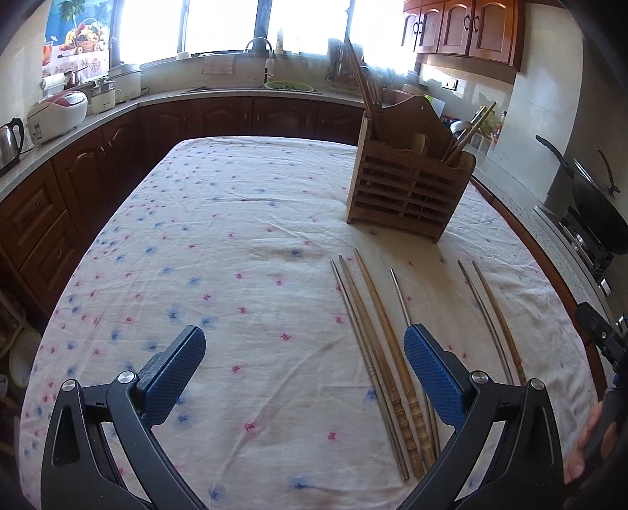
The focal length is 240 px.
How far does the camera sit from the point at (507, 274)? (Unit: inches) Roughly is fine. ~11 inches
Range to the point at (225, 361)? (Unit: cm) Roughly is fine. ~17 centimeters
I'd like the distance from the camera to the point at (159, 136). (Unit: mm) ~1127 millimeters
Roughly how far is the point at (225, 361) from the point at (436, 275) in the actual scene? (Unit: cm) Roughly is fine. ~25 centimeters
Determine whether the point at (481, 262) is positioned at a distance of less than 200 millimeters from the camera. No
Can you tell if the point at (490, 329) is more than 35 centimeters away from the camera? No
